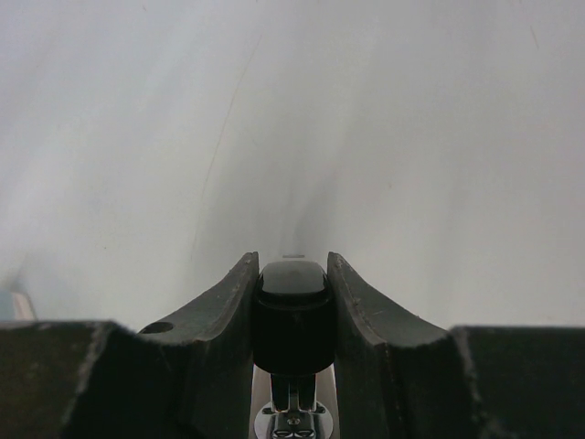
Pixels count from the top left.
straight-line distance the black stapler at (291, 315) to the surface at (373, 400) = 5.6 cm
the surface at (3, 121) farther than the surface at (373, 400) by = 30.5 cm
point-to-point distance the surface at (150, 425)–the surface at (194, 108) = 33.3 cm
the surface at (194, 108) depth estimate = 34.2 cm
